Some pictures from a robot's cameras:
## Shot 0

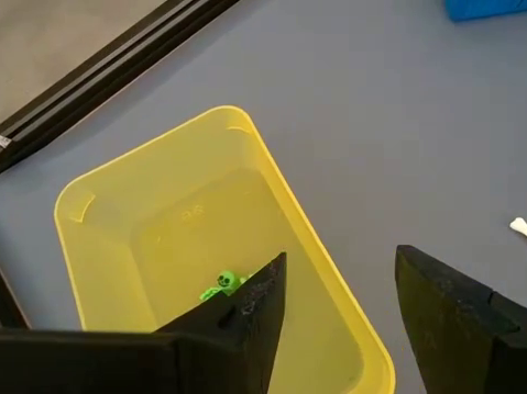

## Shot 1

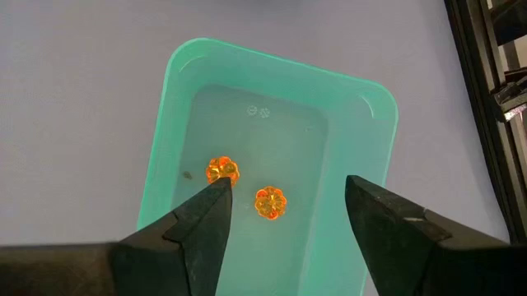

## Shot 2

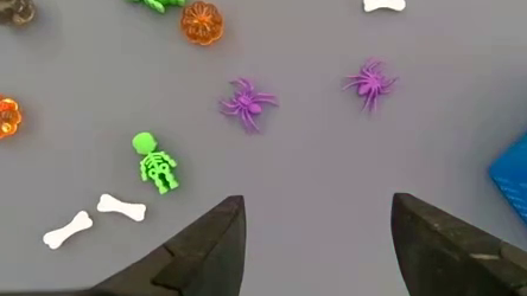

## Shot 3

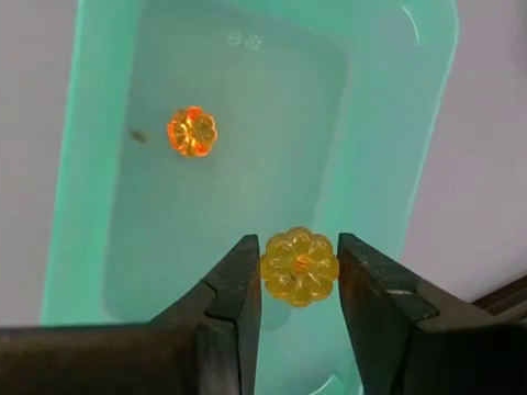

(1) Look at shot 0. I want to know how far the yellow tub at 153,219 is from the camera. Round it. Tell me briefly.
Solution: Its depth is about 0.27 metres.
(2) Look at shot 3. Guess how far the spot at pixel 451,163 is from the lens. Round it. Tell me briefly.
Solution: The spot at pixel 451,163 sits about 0.22 metres away.
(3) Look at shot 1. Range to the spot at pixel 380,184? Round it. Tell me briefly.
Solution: Around 0.15 metres.
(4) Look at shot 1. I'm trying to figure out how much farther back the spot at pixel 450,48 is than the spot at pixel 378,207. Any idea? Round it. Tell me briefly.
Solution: Roughly 0.15 metres.
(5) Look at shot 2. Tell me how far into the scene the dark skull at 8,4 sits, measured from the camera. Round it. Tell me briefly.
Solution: It's roughly 0.20 metres from the lens.
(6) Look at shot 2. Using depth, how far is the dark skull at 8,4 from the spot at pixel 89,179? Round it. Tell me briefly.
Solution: Somewhere around 0.10 metres.
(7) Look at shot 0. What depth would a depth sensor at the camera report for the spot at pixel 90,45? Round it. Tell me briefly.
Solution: It's 1.66 metres away.
